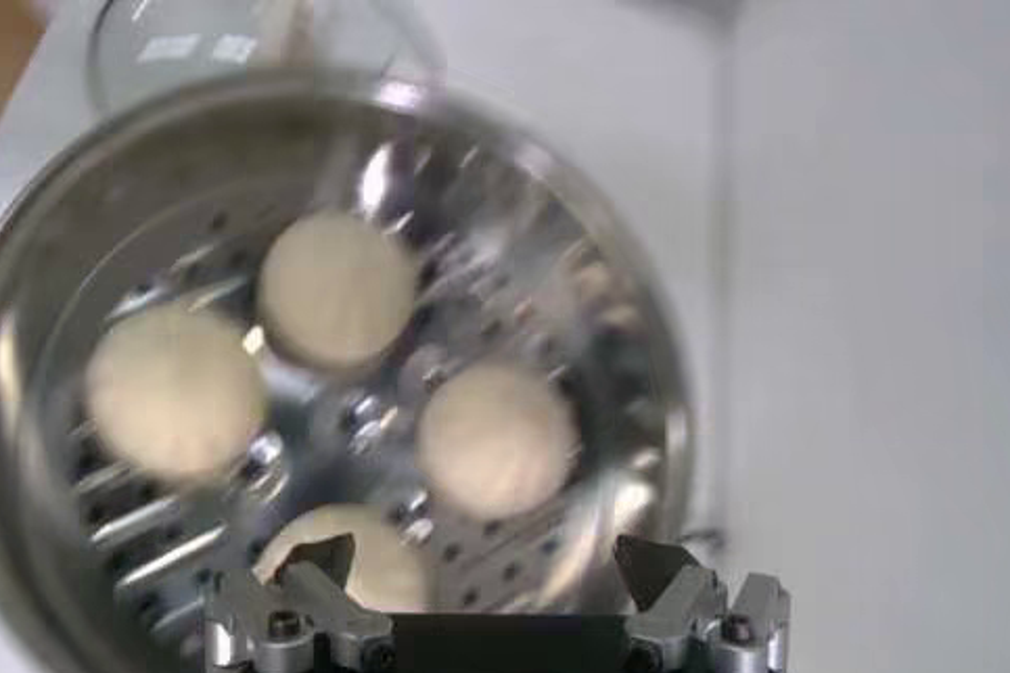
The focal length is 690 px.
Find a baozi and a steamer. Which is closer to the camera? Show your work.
Baozi: pixel (496, 437), depth ≈ 31.0 cm
Steamer: pixel (26, 314), depth ≈ 28.1 cm
Comparison: 28.1 < 31.0
Answer: steamer
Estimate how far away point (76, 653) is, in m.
0.237
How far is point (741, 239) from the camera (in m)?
0.621
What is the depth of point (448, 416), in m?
0.320
